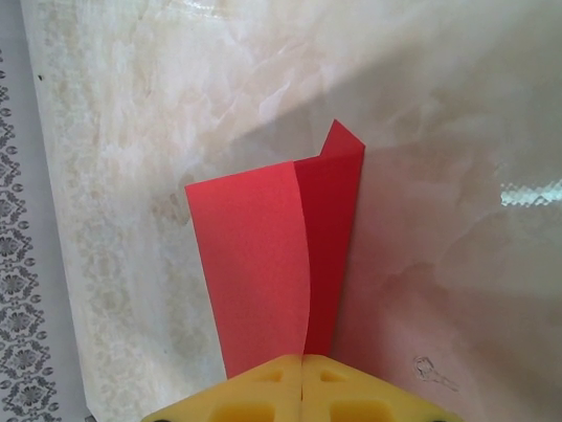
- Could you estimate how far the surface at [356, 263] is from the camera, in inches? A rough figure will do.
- about 5 inches
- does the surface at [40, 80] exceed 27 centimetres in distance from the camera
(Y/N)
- Y
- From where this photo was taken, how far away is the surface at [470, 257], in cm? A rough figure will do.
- about 10 centimetres
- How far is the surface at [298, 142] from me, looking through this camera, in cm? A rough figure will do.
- about 15 centimetres
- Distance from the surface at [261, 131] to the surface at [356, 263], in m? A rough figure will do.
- about 0.07 metres
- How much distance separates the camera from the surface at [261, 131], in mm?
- about 163 millimetres
